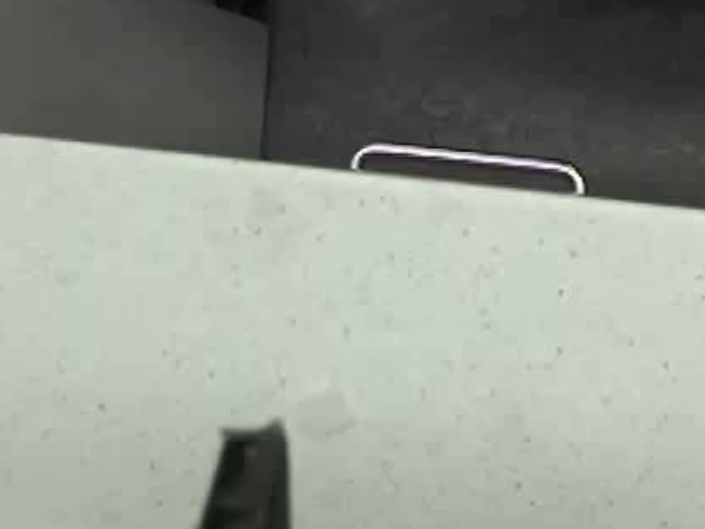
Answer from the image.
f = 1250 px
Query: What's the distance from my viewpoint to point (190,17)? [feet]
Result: 3.9
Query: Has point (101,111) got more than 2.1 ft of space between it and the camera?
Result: Yes.
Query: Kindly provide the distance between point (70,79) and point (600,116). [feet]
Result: 2.1
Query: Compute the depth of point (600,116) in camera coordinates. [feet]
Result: 4.5
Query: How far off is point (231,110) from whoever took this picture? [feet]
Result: 4.4
